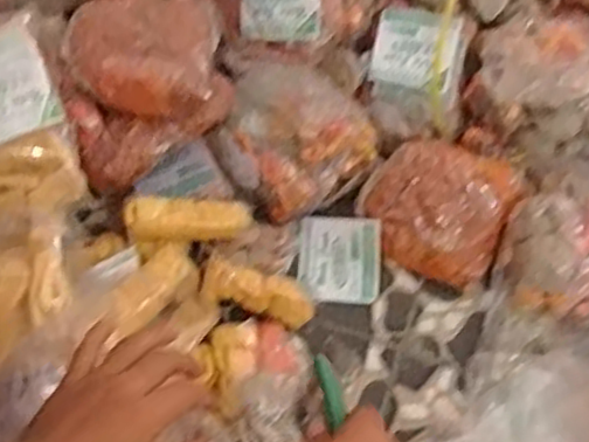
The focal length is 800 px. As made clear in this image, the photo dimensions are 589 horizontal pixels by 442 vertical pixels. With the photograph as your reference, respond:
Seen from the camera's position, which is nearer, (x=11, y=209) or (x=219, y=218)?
(x=11, y=209)

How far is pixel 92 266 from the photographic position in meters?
0.834

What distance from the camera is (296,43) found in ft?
3.010

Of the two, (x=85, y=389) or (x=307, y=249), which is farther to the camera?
(x=307, y=249)

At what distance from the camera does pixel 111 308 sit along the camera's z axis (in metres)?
0.807

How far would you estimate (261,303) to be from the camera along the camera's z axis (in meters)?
0.865

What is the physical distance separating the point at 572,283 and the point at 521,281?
0.052 m

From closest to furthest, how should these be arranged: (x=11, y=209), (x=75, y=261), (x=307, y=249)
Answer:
(x=11, y=209) < (x=75, y=261) < (x=307, y=249)

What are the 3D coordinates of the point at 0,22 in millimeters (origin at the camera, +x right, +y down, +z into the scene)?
(-271, -181, 743)

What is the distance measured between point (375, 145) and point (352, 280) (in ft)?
0.528

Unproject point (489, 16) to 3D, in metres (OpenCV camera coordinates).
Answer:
(0.225, -0.234, 0.968)

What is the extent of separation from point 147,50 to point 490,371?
50.8 cm

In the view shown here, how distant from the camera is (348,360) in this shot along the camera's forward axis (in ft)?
2.922

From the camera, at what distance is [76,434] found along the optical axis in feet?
1.585

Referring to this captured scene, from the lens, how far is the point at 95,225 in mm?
908

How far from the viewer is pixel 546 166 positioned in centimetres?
94.6

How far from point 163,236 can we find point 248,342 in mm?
146

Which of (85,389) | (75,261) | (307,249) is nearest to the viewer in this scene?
(85,389)

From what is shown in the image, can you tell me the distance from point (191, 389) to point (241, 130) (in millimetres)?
429

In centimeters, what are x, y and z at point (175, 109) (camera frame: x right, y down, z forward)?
(-12.6, -11.6, 85.3)

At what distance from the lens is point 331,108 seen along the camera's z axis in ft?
2.960

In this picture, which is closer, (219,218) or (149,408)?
(149,408)

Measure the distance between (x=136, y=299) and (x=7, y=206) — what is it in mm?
159
